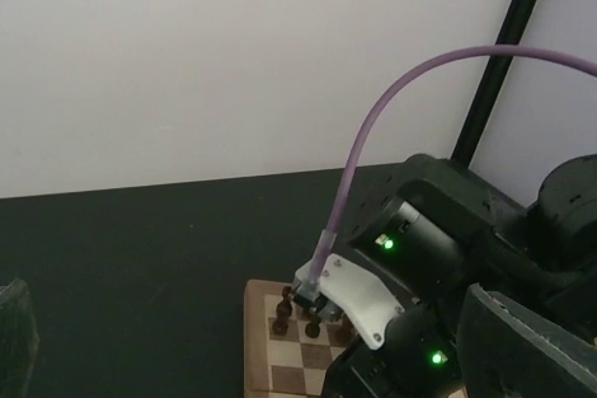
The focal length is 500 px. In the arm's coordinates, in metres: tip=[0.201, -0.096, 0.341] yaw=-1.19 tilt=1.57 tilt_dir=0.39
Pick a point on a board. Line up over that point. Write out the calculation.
Board: at (285, 366)
Spot straight below the gripper: below the picture
Gap right in the picture ≈ 0.081 m
Gap up in the picture ≈ 0.256 m
Picture right, in the arm's axes = (cos(yaw), sin(yaw)) = (cos(-1.19), sin(-1.19)) = (0.372, -0.928)
Picture up, in the arm's axes = (-sin(yaw), cos(yaw)) = (0.928, 0.372)
Move = gap right × picture right + gap up × picture up = 0.081 × (0.372, -0.928) + 0.256 × (0.928, 0.372) = (0.268, 0.020) m
Target = tip + move = (0.201, -0.096) + (0.268, 0.020) = (0.469, -0.076) m
Length of the move = √(0.268² + 0.020²) = 0.269 m
Lined up before the move (within 0.02 m)? 0.269 ≥ 0.02, so no
